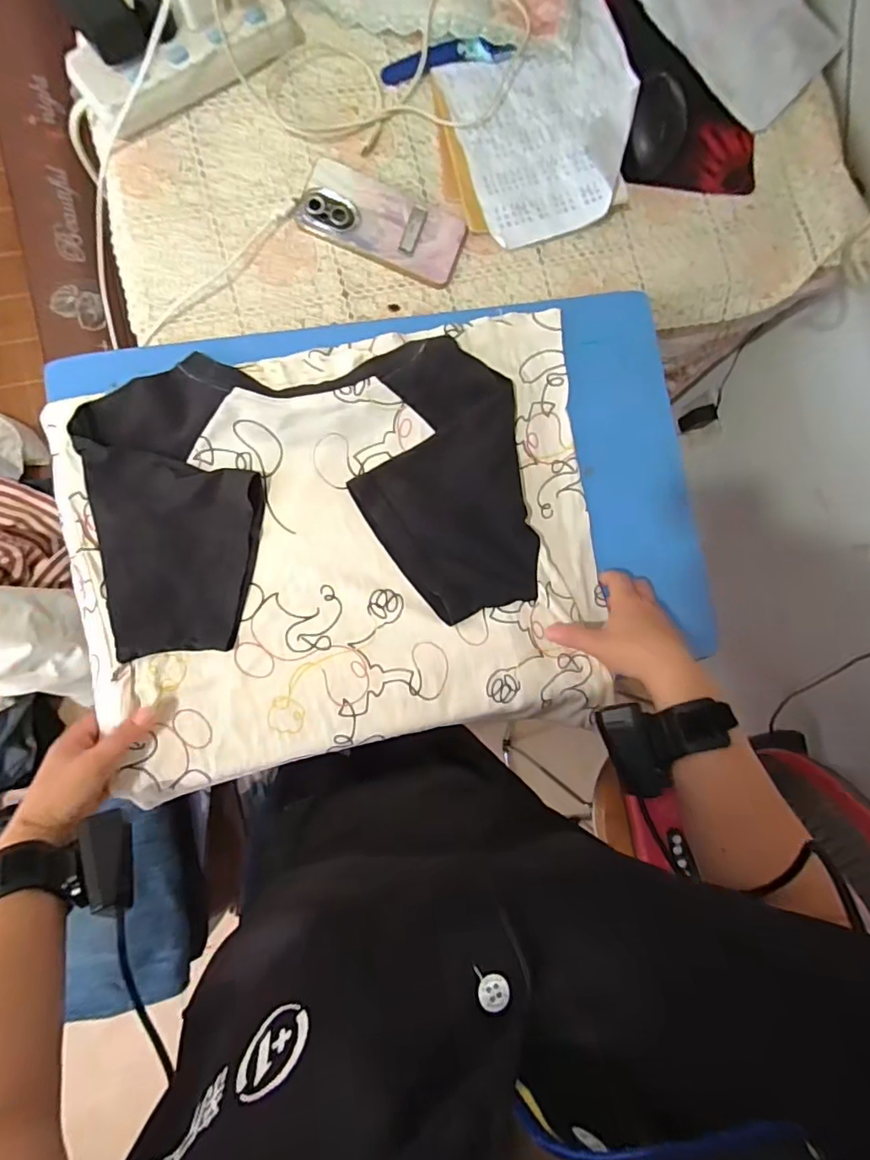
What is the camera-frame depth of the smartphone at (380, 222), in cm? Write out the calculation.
Edges: (305, 189), (459, 257)
Physical size across the view ≈ 17.0 cm
Size in the image = √((459 - 305)² + (257 - 189)²) = 168 px
Focal length ≈ 540 px
Distance = focal length × physical size / size in the image = 540 × 17.0 / 168 = 54.6 cm
